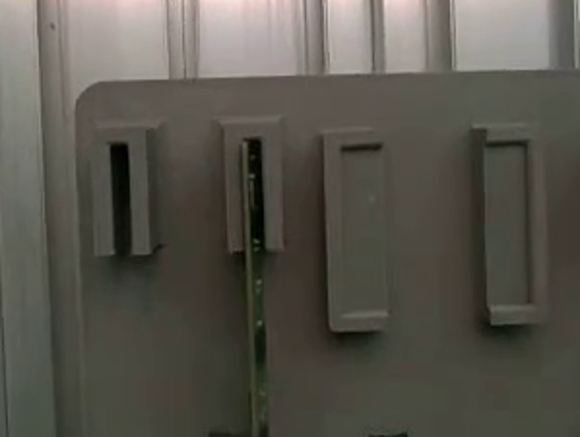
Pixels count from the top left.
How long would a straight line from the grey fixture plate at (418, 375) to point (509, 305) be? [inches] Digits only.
1.4
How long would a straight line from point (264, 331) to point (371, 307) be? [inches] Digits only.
1.3
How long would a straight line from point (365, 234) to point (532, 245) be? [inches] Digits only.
1.9
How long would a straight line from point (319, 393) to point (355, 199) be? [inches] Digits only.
2.4
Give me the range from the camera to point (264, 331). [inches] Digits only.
9.1
